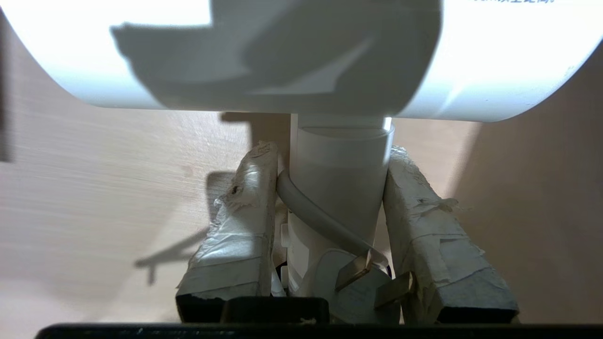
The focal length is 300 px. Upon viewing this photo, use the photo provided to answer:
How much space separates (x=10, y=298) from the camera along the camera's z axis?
16.86 inches

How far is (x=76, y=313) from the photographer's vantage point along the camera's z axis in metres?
0.449
